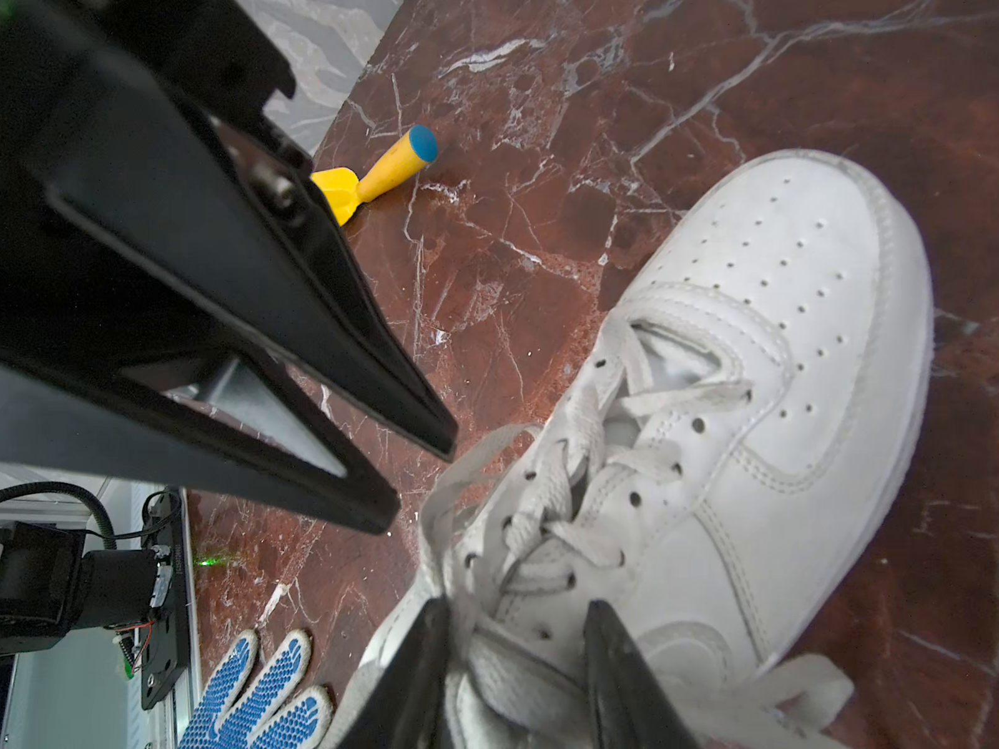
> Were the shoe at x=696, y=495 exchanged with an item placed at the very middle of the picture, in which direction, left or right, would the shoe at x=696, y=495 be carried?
left
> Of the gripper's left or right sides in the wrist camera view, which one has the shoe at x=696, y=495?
right
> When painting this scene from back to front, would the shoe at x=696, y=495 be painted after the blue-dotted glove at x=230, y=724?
yes
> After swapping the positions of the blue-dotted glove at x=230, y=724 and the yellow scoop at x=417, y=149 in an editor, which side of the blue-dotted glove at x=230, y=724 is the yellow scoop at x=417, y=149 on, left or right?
left
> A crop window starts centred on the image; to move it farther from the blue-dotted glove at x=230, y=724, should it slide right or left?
right
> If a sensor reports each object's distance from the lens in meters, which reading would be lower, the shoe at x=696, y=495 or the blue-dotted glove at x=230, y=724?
the shoe
